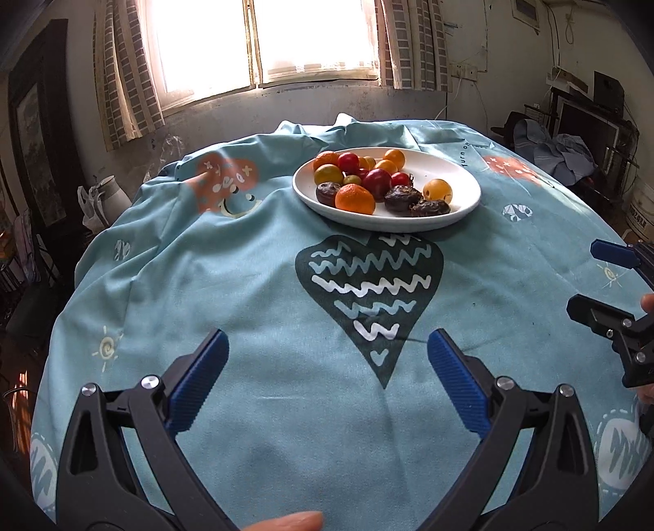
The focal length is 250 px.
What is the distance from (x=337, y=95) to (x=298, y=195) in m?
0.95

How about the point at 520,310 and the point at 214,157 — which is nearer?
the point at 520,310

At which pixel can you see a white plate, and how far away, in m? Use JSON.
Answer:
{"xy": [458, 168], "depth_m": 0.334}

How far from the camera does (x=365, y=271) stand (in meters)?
0.23

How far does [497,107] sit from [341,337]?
1553mm

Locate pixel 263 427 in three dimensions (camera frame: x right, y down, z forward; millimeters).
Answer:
(-41, 109, 132)

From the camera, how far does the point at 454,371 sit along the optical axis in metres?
0.08

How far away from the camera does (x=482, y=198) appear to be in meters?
0.32

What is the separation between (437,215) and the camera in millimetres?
225

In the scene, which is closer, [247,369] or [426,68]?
[247,369]

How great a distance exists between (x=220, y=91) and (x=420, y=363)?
3.890 ft

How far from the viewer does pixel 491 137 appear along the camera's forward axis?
3.530ft

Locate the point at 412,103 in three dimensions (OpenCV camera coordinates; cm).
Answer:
(41.6, -76.0, 101.3)

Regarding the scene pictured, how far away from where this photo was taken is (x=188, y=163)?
1.227 feet

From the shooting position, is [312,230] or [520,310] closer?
[520,310]

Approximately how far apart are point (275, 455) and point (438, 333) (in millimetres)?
121

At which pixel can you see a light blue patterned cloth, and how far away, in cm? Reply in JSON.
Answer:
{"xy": [266, 294], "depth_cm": 21.3}

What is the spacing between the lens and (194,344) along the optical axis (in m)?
0.18

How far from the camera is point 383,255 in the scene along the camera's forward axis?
0.23m

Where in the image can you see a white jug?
(108, 196)
